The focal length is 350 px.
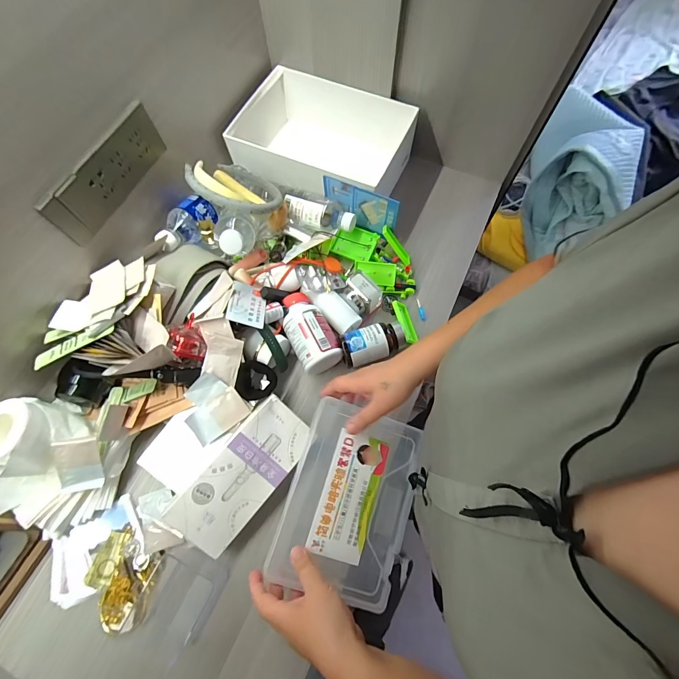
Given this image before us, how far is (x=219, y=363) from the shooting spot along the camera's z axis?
505mm

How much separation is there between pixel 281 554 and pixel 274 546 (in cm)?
1.3

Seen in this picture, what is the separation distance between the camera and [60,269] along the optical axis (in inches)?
19.13

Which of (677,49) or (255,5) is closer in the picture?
(255,5)

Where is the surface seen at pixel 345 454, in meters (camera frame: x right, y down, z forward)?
(0.007, 0.149, 0.448)

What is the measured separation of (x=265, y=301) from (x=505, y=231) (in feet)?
2.231

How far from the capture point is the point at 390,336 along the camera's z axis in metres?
0.551

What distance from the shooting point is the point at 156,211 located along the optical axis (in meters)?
0.591

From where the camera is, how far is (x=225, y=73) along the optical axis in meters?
0.602

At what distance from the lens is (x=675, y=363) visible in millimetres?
158

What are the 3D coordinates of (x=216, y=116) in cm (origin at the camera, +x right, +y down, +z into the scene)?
(-21.9, -39.7, 61.6)

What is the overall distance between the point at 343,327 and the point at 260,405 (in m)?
0.179

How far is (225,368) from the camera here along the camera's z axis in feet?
1.658

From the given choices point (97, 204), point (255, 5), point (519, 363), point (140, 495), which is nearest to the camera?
point (519, 363)

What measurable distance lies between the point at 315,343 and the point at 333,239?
0.220 meters

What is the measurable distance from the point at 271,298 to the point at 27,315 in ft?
1.061

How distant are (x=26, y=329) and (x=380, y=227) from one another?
55.7 centimetres

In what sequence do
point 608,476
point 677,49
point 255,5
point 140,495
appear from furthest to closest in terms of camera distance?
point 677,49
point 255,5
point 140,495
point 608,476

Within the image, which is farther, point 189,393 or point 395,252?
point 395,252

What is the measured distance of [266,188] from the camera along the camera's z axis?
62.7 centimetres

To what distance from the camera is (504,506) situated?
218 mm

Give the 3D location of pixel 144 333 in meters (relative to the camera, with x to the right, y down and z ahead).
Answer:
(-0.275, -0.008, 0.488)

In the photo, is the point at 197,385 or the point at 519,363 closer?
the point at 519,363
